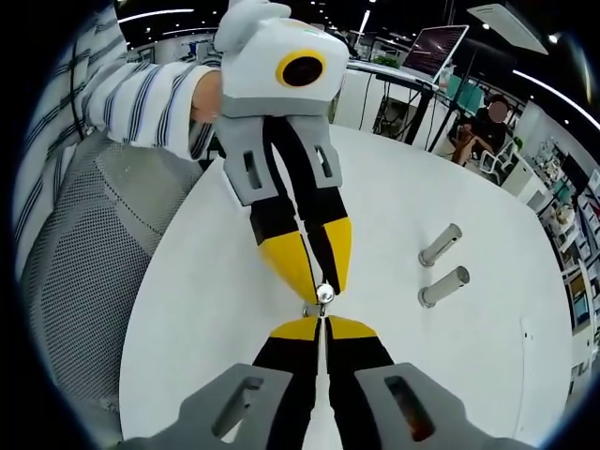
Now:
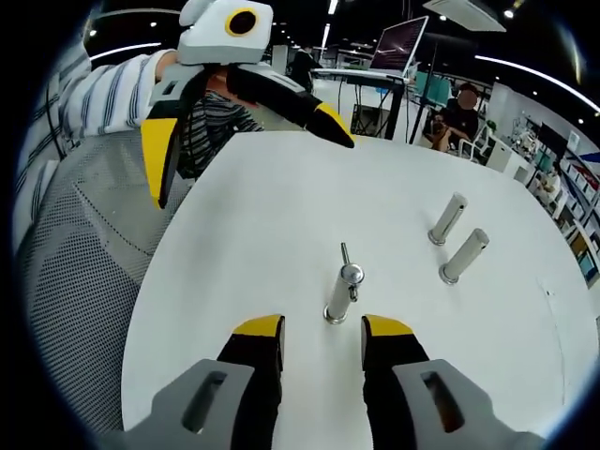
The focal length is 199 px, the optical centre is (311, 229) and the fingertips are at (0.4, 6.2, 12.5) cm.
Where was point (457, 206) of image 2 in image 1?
[450, 237]
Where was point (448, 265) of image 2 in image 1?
[429, 290]
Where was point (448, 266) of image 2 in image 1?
[428, 290]
